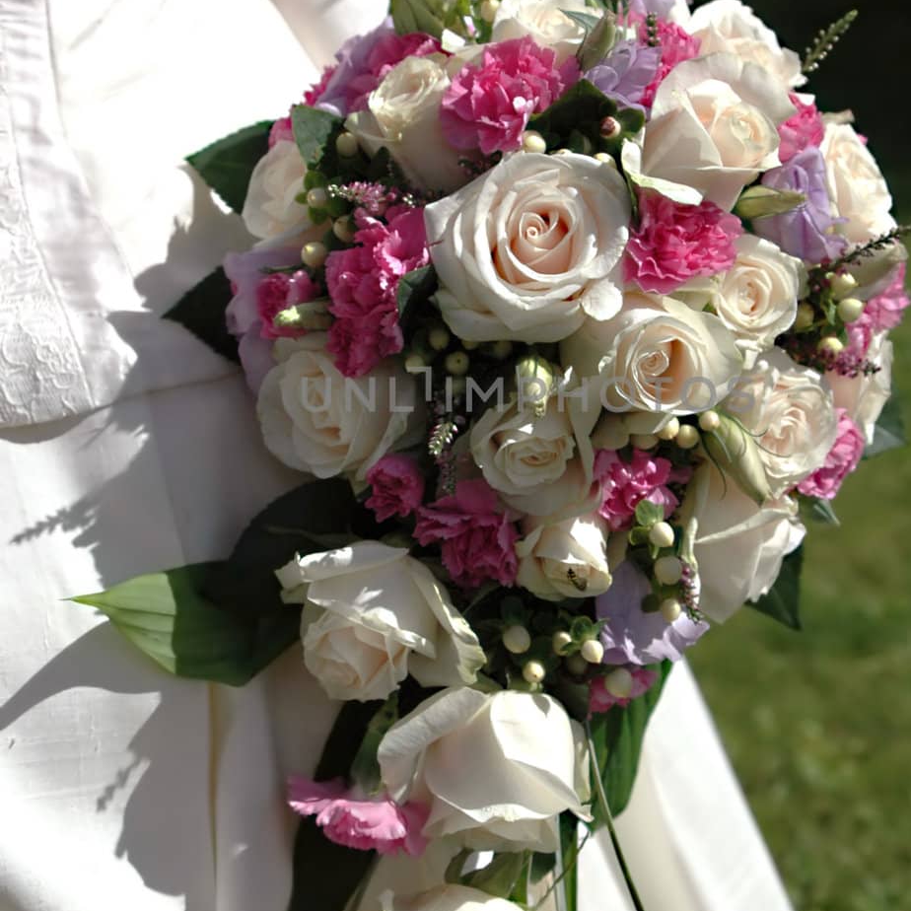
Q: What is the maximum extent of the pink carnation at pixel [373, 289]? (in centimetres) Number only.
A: 5.7
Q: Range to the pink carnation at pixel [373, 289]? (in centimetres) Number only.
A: 80.7
